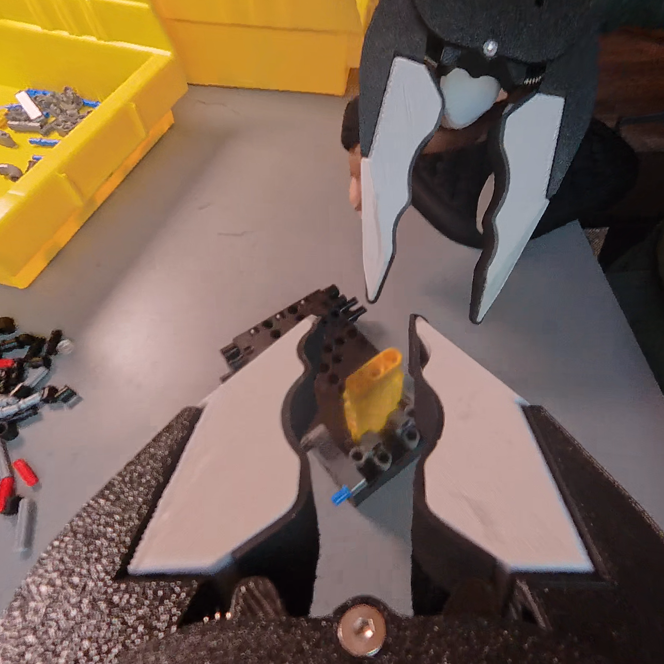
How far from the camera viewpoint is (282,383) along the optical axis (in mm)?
103

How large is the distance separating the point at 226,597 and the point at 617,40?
8.752 feet

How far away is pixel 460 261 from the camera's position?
0.915 ft

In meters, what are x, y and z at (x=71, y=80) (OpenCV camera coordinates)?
(-0.208, -0.200, 0.387)

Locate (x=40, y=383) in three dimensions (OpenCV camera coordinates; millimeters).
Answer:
(-158, 31, 246)

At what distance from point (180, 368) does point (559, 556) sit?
0.728 feet

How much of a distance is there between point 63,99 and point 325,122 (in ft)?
0.689

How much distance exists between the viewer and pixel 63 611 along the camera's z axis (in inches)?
2.30

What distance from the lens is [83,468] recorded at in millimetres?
216

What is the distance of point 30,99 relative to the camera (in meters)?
0.372

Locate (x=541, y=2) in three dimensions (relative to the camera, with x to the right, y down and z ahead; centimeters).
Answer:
(8.5, -13.0, 17.1)

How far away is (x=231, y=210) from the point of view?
0.318 metres

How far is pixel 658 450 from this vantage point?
196 millimetres

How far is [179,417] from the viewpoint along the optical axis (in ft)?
0.309

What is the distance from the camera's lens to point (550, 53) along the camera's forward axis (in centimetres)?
17.2
